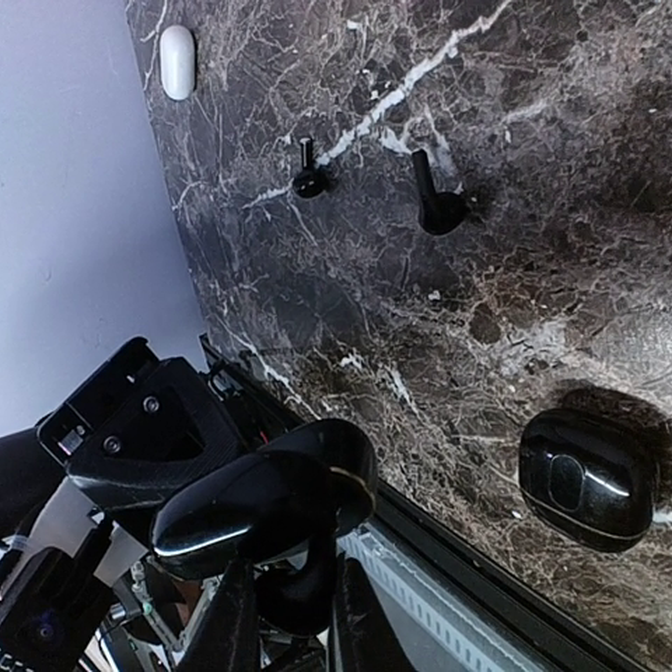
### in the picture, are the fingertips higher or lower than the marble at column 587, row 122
The fingertips are lower in the picture.

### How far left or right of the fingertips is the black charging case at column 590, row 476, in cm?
For the fingers to line up with the black charging case at column 590, row 476, the hand should shift 8.8 cm right.

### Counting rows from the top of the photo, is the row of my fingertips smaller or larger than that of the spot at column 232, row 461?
The row number is larger for the fingertips.

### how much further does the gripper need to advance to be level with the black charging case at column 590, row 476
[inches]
The approach-axis offset between the TCP and the black charging case at column 590, row 476 is 1.1 in.

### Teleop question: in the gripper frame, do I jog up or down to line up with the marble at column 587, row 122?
In the gripper's own frame, the vertical direction toward the marble at column 587, row 122 is up.

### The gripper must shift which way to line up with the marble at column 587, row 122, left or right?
Compared with the jaws, the marble at column 587, row 122 is off to the right.

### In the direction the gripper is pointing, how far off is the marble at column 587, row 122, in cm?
The along-axis distance from the fingertips to the marble at column 587, row 122 works out to 5.9 cm.

